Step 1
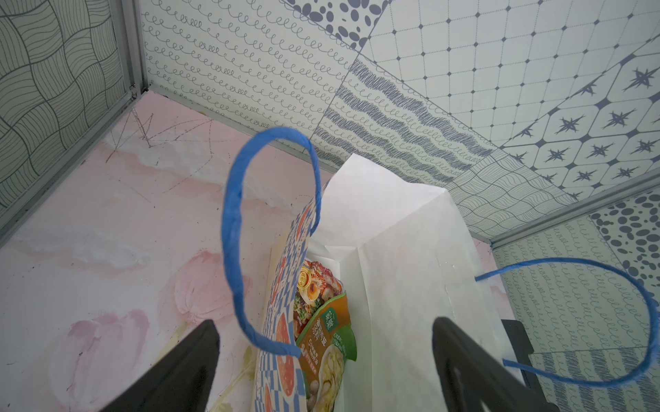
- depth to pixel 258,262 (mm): 422
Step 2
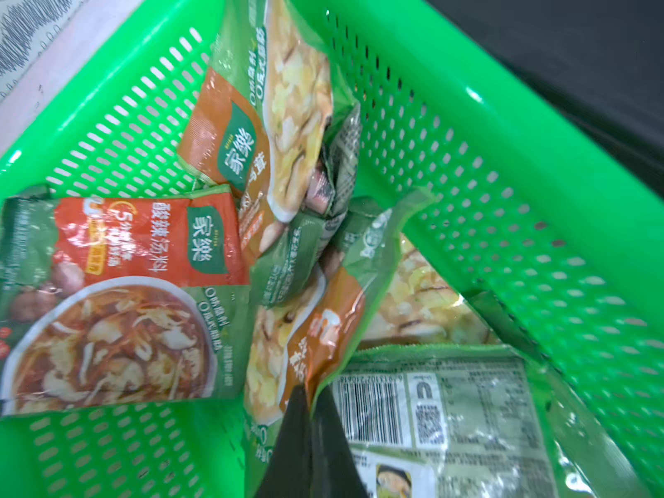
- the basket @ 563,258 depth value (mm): 112
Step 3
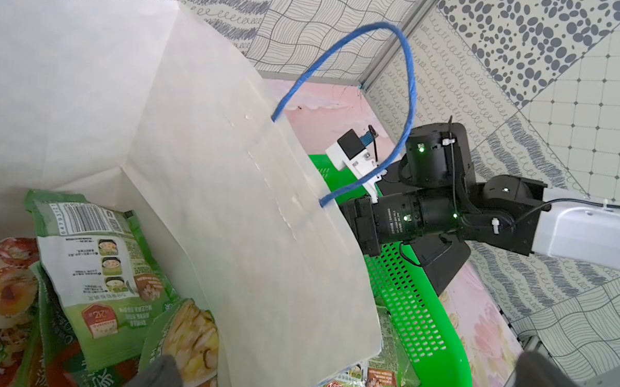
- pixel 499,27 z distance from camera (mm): 703
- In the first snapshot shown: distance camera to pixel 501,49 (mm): 415
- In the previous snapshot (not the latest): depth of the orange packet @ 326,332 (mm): 88
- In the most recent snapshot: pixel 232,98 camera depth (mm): 291
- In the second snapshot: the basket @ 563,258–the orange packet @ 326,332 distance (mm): 93
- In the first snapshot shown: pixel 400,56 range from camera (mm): 436
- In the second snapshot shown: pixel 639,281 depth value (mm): 90
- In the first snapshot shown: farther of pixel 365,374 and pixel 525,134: pixel 525,134
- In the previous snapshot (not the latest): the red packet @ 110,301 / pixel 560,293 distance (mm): 228
